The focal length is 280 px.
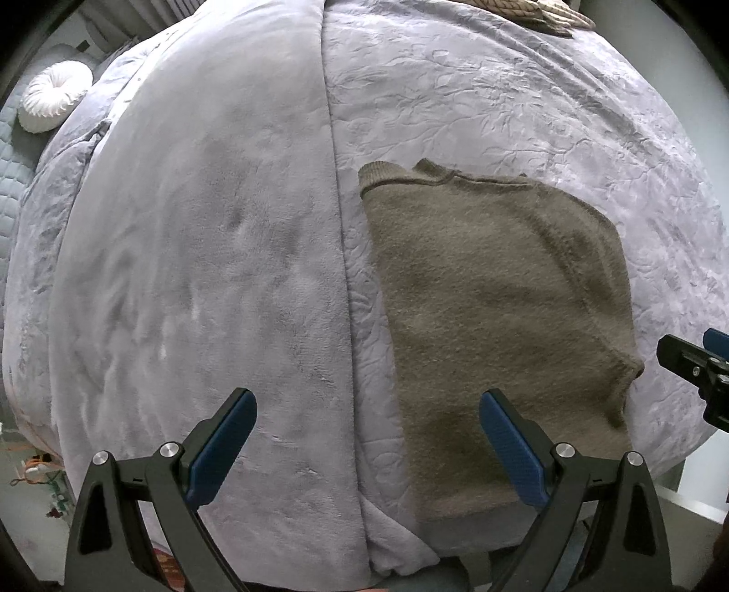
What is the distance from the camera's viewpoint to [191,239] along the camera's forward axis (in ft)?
0.782

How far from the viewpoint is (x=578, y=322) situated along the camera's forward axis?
16.3 centimetres

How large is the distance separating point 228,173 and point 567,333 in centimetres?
33.7

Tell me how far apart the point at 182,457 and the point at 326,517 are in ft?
0.532

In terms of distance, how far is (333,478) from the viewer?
0.182m

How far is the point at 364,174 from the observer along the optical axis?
0.219 m

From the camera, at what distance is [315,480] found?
182mm

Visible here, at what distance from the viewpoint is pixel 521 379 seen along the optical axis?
0.160 meters

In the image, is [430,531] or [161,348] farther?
[161,348]

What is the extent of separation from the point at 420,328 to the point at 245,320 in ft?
0.455

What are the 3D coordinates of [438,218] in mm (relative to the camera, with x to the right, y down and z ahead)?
(53, -66, 194)

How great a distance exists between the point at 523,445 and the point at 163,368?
284 mm

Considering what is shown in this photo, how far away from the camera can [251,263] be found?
8.93 inches

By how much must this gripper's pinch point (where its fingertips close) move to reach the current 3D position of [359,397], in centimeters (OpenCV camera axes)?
(-0.5, 3.3, 7.7)

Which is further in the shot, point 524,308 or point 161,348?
point 161,348

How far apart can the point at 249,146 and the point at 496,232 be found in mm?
254

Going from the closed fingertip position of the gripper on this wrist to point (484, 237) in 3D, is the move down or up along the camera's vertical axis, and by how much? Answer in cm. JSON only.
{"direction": "up", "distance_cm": 8.6}

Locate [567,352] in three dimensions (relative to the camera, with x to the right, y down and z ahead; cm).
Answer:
(14.1, 3.0, 15.9)

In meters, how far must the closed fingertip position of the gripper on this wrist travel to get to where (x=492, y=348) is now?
0.089

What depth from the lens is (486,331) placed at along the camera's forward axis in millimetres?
169

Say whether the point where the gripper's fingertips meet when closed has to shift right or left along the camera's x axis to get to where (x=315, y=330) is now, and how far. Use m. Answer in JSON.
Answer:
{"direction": "left", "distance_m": 0.039}

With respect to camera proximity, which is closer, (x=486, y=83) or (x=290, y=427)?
(x=290, y=427)

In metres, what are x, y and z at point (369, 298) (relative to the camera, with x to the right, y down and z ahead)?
(0.002, -0.008, 0.222)

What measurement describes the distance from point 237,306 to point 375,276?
118 millimetres

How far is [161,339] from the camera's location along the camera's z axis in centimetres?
22.2
